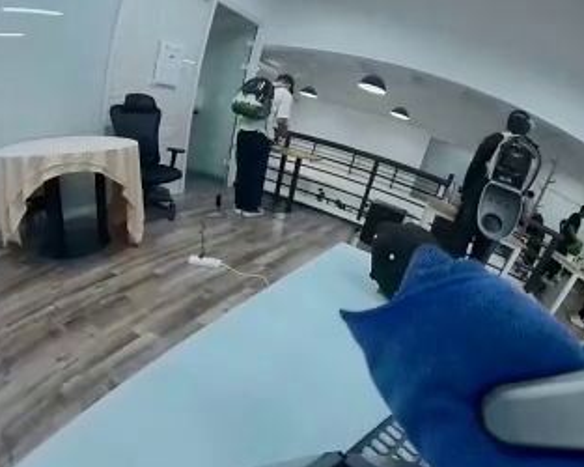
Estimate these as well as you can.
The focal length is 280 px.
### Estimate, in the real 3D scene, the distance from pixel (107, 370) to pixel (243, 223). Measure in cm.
205.5cm

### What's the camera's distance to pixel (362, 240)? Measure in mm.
3204mm

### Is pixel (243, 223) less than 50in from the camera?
no

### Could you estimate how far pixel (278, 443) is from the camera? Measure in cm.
19.7cm

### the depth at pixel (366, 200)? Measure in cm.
381.9cm

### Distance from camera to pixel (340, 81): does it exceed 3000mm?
yes

